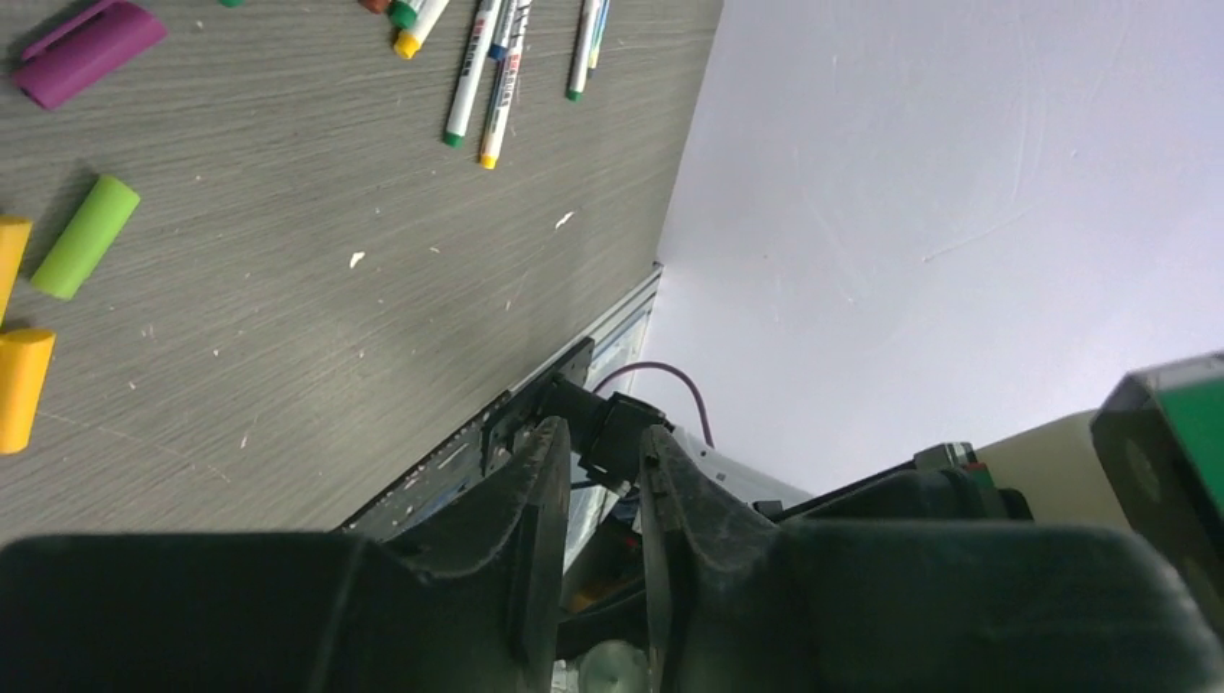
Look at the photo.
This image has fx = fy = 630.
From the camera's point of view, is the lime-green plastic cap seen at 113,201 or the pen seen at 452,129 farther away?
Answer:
the pen
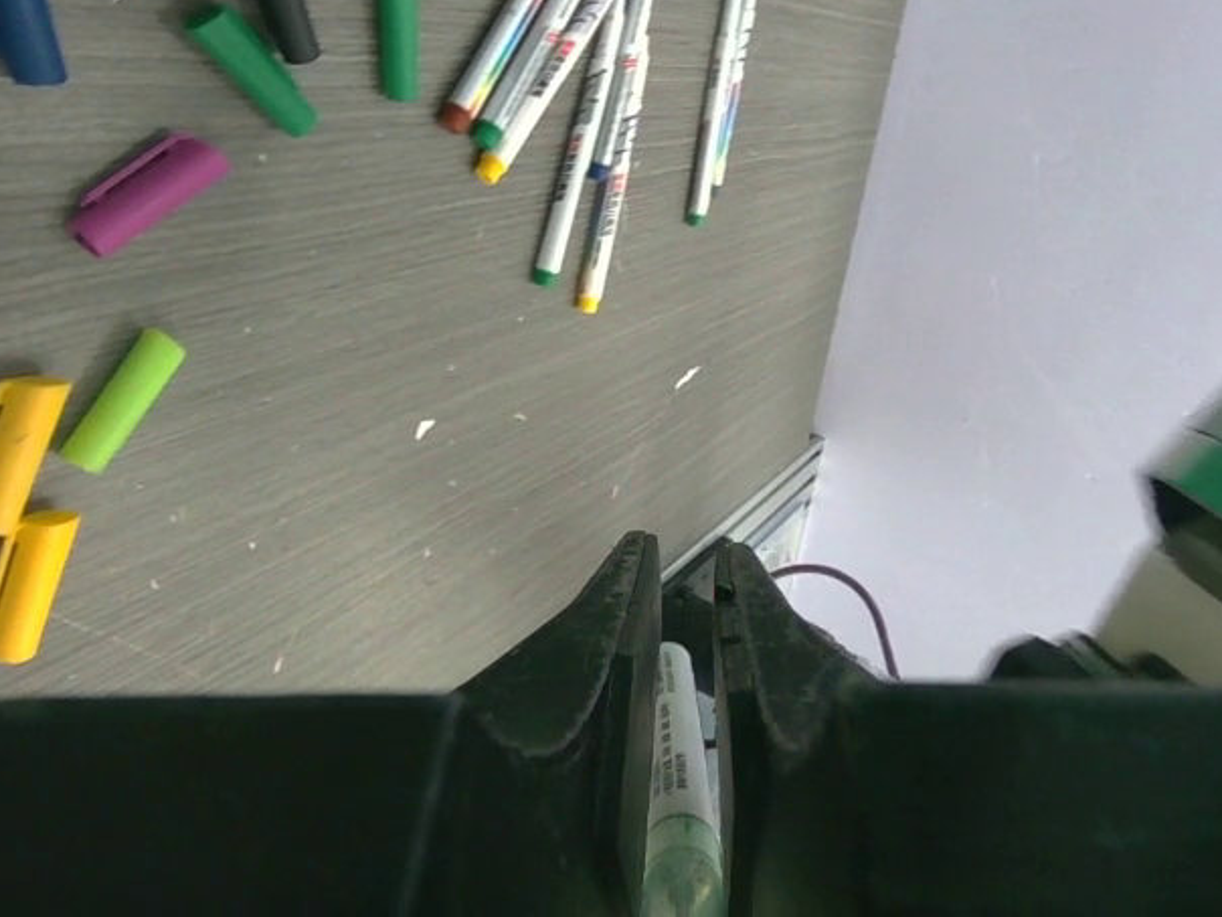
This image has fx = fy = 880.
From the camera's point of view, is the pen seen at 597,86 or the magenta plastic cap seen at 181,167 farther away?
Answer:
the pen
